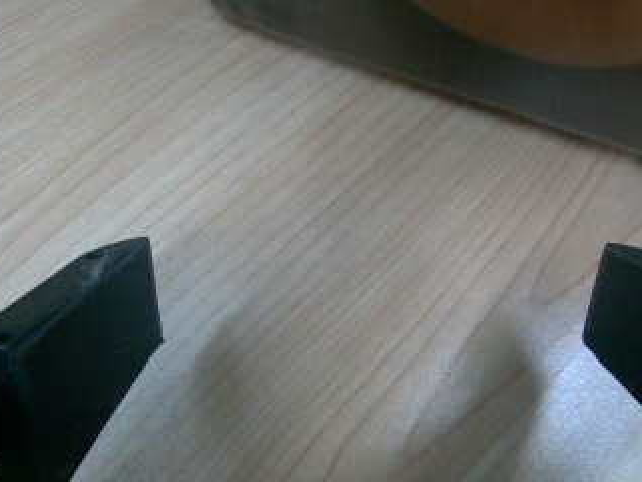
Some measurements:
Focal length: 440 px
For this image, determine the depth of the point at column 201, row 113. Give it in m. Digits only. 0.140
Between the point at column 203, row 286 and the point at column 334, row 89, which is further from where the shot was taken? point at column 334, row 89
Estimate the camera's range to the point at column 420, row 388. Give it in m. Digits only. 0.105
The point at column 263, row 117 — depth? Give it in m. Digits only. 0.138
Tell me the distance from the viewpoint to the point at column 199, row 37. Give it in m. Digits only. 0.153
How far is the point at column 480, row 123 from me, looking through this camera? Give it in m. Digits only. 0.135
